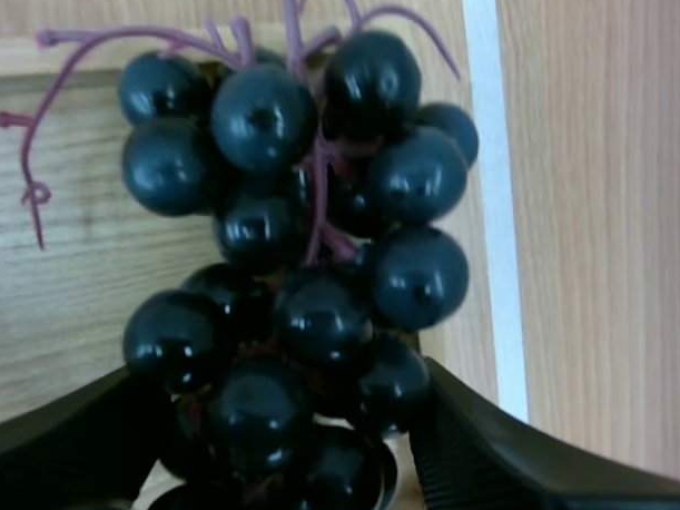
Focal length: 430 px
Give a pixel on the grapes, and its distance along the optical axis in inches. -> [302, 263], 4 inches
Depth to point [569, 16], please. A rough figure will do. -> 6 inches
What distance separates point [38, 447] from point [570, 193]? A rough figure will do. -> 7 inches
